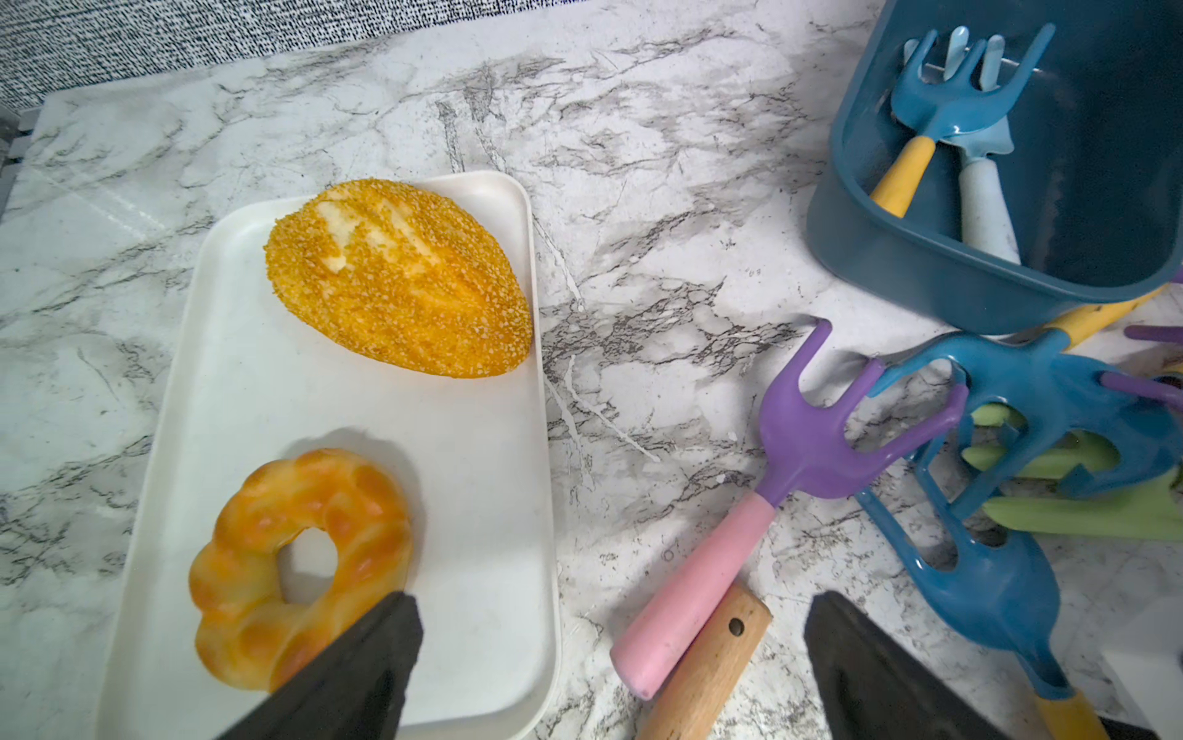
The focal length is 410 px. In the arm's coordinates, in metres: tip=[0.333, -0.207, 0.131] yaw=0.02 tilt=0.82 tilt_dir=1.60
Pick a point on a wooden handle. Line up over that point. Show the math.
Wooden handle: pixel (710, 661)
Going straight down, the gripper lands at: (608, 571)
Offset right in the image ≈ 0.044 m
Offset up in the image ≈ -0.033 m
Image right, in the arm's axes = (cos(yaw), sin(yaw)) = (cos(0.02), sin(0.02)) = (1.000, 0.020)
Image up, in the arm's axes = (-sin(yaw), cos(yaw)) = (-0.020, 1.000)
Move = offset right × image right + offset up × image up = 0.044 × (1.000, 0.020) + (-0.033) × (-0.020, 1.000) = (0.045, -0.032) m
Target = tip + move = (0.333, -0.207) + (0.045, -0.032) = (0.378, -0.239) m
Length of the move = √(0.045² + (-0.032)²) = 0.055 m
Already lined up (within 0.02 m)? 0.055 ≥ 0.02, so no
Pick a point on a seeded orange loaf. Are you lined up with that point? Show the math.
Seeded orange loaf: pixel (395, 282)
Going straight down, the gripper lands at: (608, 571)
Offset right in the image ≈ -0.103 m
Offset up in the image ≈ 0.126 m
Image right, in the arm's axes = (cos(yaw), sin(yaw)) = (cos(0.02), sin(0.02)) = (1.000, 0.020)
Image up, in the arm's axes = (-sin(yaw), cos(yaw)) = (-0.020, 1.000)
Move = offset right × image right + offset up × image up = -0.103 × (1.000, 0.020) + 0.126 × (-0.020, 1.000) = (-0.106, 0.124) m
Target = tip + move = (0.333, -0.207) + (-0.106, 0.124) = (0.227, -0.083) m
Length of the move = √((-0.106)² + 0.124²) = 0.163 m
Lined up (within 0.02 m)? 0.163 ≥ 0.02, so no
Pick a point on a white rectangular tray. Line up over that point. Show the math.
White rectangular tray: pixel (488, 513)
Going straight down, the gripper lands at: (608, 571)
Offset right in the image ≈ -0.063 m
Offset up in the image ≈ 0.026 m
Image right, in the arm's axes = (cos(yaw), sin(yaw)) = (cos(0.02), sin(0.02)) = (1.000, 0.020)
Image up, in the arm's axes = (-sin(yaw), cos(yaw)) = (-0.020, 1.000)
Move = offset right × image right + offset up × image up = -0.063 × (1.000, 0.020) + 0.026 × (-0.020, 1.000) = (-0.064, 0.025) m
Target = tip + move = (0.333, -0.207) + (-0.064, 0.025) = (0.269, -0.182) m
Length of the move = √((-0.064)² + 0.025²) = 0.069 m
Already lined up (within 0.02 m)? 0.069 ≥ 0.02, so no
